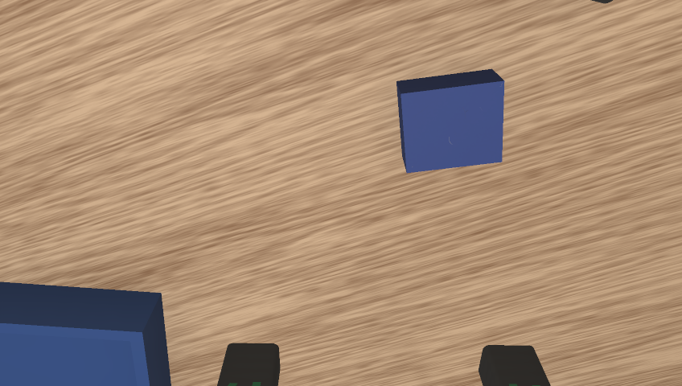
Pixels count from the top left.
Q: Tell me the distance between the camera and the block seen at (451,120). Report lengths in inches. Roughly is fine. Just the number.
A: 6
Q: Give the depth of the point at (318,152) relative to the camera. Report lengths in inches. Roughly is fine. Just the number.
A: 7
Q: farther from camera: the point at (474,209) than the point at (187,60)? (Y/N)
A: Y
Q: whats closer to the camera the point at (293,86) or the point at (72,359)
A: point at (293,86)
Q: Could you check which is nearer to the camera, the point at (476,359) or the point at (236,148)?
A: point at (236,148)
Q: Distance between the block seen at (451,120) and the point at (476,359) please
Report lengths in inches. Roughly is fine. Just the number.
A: 5
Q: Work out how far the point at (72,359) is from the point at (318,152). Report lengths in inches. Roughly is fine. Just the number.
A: 6
